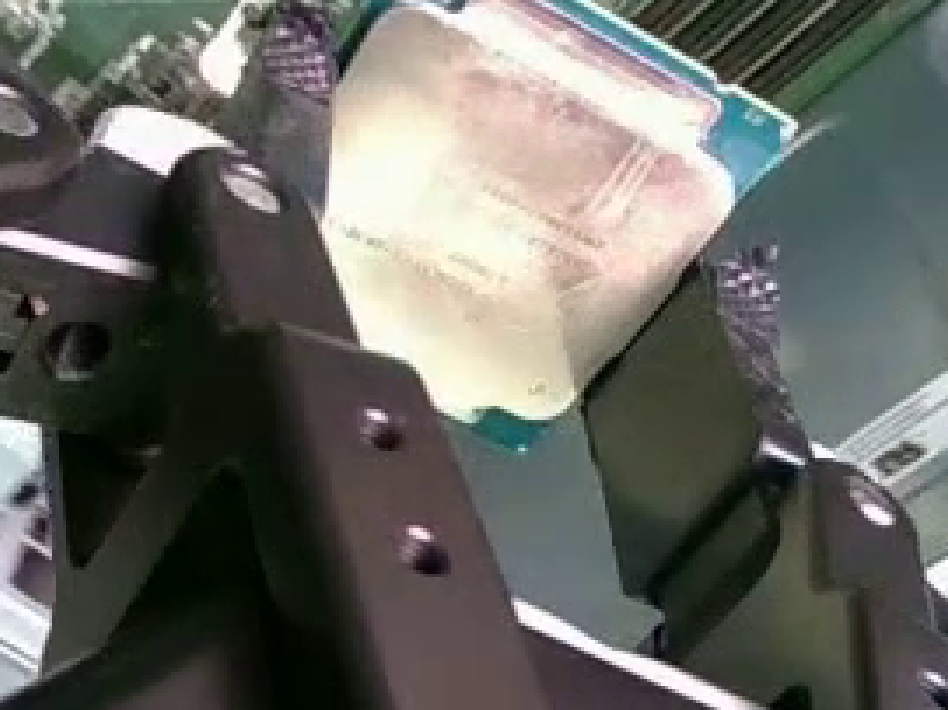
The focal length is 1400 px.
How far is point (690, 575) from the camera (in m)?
0.130
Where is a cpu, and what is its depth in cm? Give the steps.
Location: (526, 201)
Edges: (335, 98), (666, 293)
Size in the image = sqrt((666 - 335)^2 + (293 - 98)^2) = 384 px
Actual size: about 4.1 cm
Depth = focal length * actual size / size in the image = 1400 * 4.1 / 384 = 14.9 cm
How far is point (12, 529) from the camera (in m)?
0.334
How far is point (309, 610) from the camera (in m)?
0.073
